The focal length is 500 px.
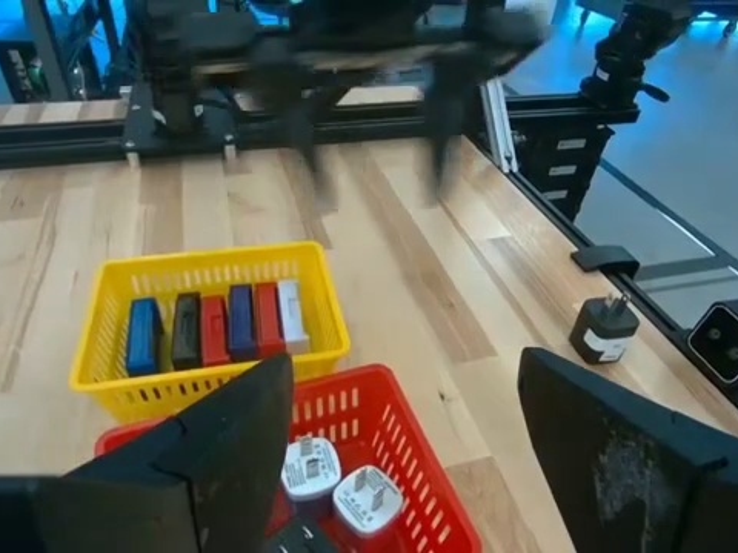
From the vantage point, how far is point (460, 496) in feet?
0.930

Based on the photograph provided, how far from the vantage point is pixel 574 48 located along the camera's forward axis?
12.324 ft

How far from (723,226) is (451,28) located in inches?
94.12

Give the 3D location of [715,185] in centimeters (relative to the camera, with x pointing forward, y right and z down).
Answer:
(241.0, 168.6, -44.5)

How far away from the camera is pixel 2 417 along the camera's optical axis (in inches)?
12.04

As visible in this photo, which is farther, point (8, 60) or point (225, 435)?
point (8, 60)

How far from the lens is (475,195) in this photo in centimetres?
55.1

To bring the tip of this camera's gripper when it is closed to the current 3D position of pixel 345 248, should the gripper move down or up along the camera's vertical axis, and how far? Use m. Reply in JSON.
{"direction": "up", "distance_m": 0.046}

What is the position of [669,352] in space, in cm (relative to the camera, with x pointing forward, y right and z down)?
(38.2, 23.2, 5.9)

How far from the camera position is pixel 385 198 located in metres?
0.537

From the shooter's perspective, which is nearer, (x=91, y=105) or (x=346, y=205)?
(x=346, y=205)

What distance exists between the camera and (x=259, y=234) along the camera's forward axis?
473mm

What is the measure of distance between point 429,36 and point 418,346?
0.213 metres

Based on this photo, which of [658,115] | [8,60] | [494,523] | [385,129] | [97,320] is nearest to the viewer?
[494,523]

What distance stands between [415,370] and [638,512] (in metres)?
0.289

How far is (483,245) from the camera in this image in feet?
1.577

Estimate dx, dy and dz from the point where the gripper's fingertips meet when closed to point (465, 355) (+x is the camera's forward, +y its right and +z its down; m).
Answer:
(0.260, 0.062, 0.039)

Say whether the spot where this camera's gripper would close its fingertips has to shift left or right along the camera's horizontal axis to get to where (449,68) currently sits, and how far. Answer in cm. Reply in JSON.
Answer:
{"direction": "right", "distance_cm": 3.2}

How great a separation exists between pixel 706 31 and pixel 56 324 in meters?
6.187

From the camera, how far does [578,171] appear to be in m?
0.758

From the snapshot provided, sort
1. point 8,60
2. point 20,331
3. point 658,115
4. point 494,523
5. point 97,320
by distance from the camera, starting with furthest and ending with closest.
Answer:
point 658,115, point 8,60, point 20,331, point 97,320, point 494,523

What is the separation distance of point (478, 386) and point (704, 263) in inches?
78.37

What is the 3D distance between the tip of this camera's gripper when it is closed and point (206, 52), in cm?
18.8

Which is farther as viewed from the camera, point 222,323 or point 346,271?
point 346,271

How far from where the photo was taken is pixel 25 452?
28.9 cm

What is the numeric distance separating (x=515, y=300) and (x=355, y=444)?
0.196m

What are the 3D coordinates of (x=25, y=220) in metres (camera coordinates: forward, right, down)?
(0.468, -0.327, -0.053)
